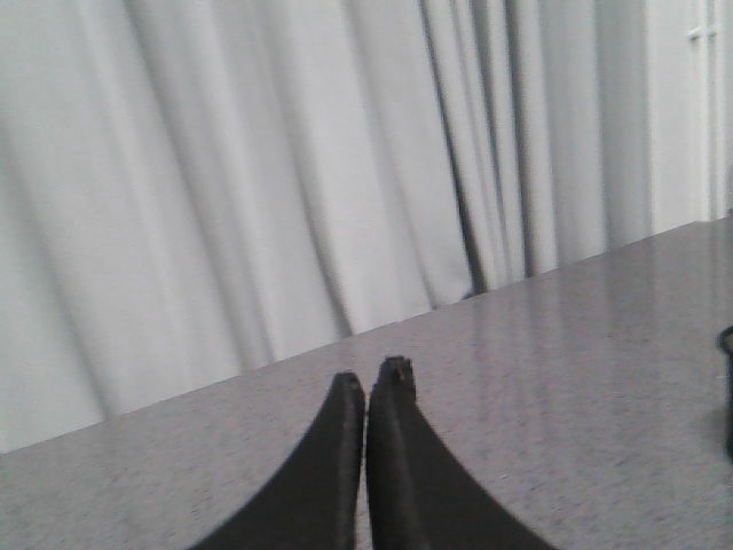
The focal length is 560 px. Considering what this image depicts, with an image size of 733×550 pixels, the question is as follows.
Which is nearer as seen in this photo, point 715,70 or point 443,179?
point 443,179

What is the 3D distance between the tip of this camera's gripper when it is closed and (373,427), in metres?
0.02

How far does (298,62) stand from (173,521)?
487 mm

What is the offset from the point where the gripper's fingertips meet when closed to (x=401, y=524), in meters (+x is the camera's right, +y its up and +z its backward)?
(0.004, 0.001, 0.050)

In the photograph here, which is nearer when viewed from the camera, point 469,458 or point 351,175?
point 469,458

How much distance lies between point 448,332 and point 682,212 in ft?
1.95

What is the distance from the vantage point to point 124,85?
55.1cm

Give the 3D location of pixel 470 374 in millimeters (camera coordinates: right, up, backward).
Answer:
(113, -134, -621)

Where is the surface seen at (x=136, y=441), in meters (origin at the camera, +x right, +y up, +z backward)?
(-0.233, -0.192, -0.577)

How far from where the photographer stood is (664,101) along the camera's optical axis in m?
0.97

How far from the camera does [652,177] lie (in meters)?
1.00

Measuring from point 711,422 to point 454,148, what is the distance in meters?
0.47

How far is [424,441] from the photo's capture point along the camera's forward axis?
0.281 feet

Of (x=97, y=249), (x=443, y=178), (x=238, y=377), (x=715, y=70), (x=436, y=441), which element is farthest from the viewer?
(x=715, y=70)

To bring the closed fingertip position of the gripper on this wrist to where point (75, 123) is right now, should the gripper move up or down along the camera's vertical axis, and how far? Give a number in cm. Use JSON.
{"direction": "up", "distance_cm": 16.1}

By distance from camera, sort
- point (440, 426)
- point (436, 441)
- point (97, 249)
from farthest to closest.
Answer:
point (97, 249), point (440, 426), point (436, 441)

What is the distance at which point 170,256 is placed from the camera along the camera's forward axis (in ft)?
1.97

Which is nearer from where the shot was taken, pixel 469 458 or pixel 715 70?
pixel 469 458

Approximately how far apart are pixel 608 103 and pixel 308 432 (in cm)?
98.7

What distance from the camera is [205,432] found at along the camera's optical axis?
22.59 inches

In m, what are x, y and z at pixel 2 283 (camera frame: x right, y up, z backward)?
(-0.346, -0.030, -0.542)

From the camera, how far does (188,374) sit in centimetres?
64.7

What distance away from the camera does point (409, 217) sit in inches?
31.79

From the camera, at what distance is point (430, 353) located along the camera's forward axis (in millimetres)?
677

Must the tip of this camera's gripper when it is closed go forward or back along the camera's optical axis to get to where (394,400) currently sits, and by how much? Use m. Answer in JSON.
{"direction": "back", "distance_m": 0.018}

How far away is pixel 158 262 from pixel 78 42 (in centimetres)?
22.5

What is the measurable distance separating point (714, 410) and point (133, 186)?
23.07 inches
